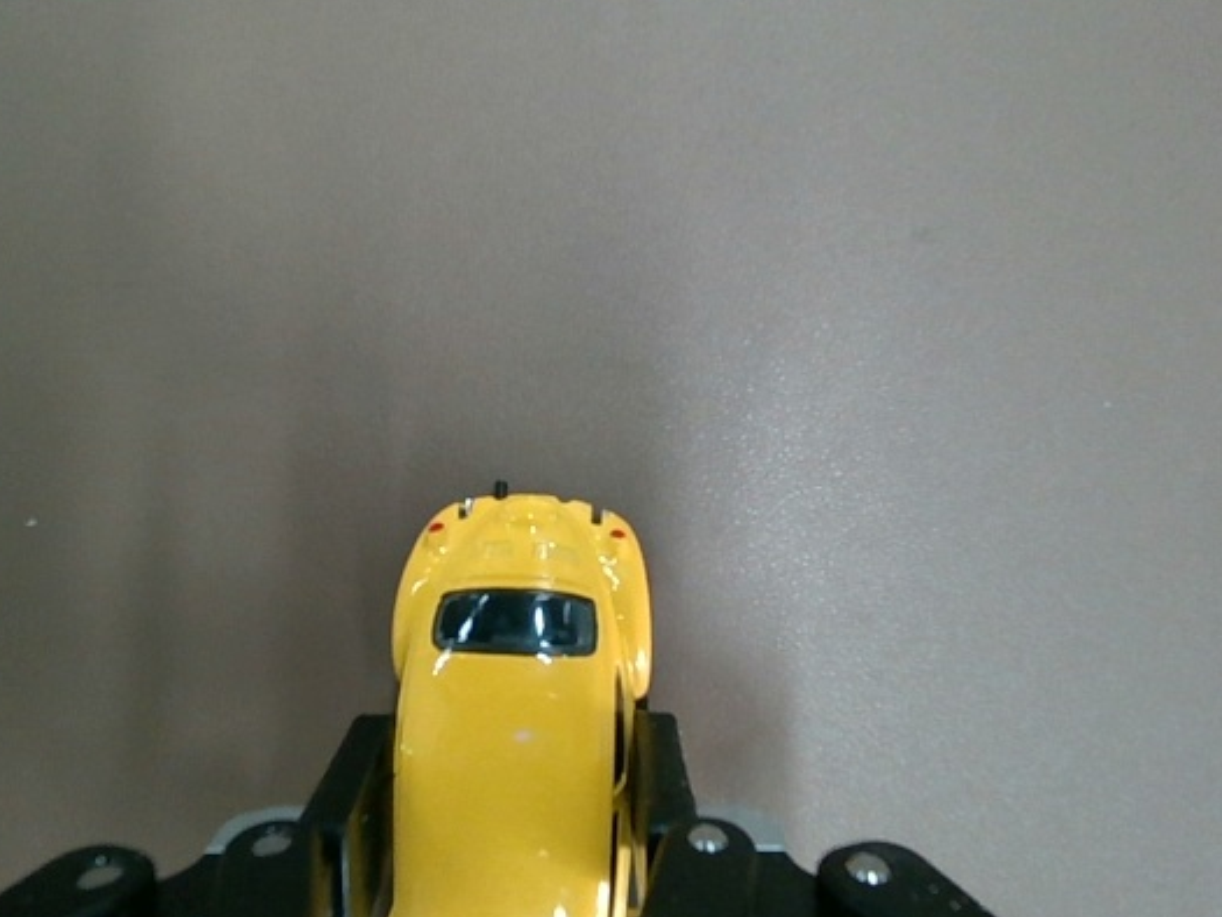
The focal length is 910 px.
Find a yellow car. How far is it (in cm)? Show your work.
Location: (522, 645)
Endpoints: (397, 724), (632, 734)
Apparent span = √((632 − 397)² + (734 − 724)²) = 235 px
Actual span ≈ 3.6 cm
Distance from the camera = focal length × actual span ÷ apparent span = 910 × 3.6 ÷ 235 = 13.9 cm
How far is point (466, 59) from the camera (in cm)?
18.5
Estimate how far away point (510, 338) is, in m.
0.179
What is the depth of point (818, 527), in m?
0.173
